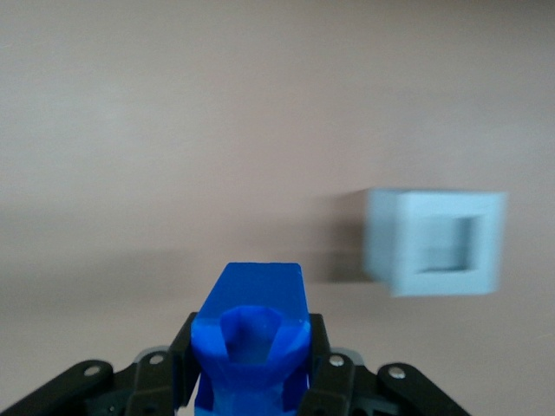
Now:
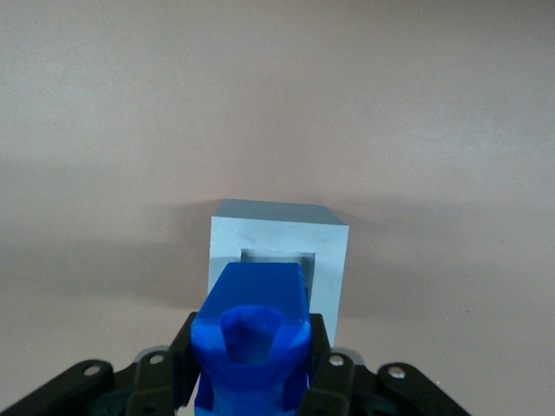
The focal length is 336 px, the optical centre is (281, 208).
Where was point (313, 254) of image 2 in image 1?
[474, 218]
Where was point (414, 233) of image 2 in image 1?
[517, 207]
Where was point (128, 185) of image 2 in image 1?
[297, 181]
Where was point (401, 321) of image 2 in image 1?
[511, 282]
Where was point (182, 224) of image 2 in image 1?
[338, 210]
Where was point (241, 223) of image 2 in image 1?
[426, 195]
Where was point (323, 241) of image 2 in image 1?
[483, 206]
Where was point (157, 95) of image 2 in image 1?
[319, 108]
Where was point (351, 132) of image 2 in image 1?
[466, 128]
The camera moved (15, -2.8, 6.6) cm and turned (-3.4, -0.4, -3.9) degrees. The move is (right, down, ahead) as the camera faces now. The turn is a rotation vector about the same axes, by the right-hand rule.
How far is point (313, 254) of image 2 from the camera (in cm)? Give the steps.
Same point in image 1: (474, 218)
Lens distortion: small
With the camera's turn undone = (474, 218) rotated by (3.4, 0.4, 3.9) degrees = (476, 211)
Parallax in x = 476 − 313 = 163 px
Pixels from centre = 476 − 281 = 195 px
Depth = (focal length × move right − pixels from centre × move ahead) ÷ parallax = (336 × 15 − 195 × 6.6) ÷ 163 = (5040 − 1287) ÷ 163 = 3753 ÷ 163 = 23.0 cm
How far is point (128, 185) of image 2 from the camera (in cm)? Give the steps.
Same point in image 1: (297, 181)
Lens distortion: small
With the camera's turn undone = (297, 181) rotated by (3.4, 0.4, 3.9) degrees = (302, 162)
Parallax in x = 302 − 128 = 174 px
Pixels from centre = 302 − 281 = 21 px
Depth = (focal length × move right − pixels from centre × move ahead) ÷ parallax = (336 × 15 − 21 × 6.6) ÷ 174 = (5040 − 138.6) ÷ 174 = 4901.4 ÷ 174 = 28.2 cm
